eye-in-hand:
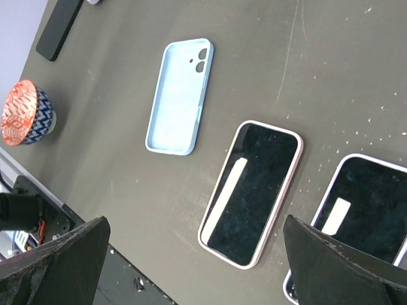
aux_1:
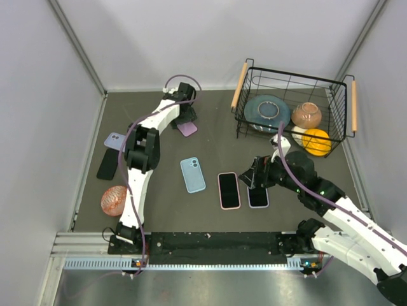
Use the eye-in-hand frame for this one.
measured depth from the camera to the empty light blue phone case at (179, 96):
15.4 in
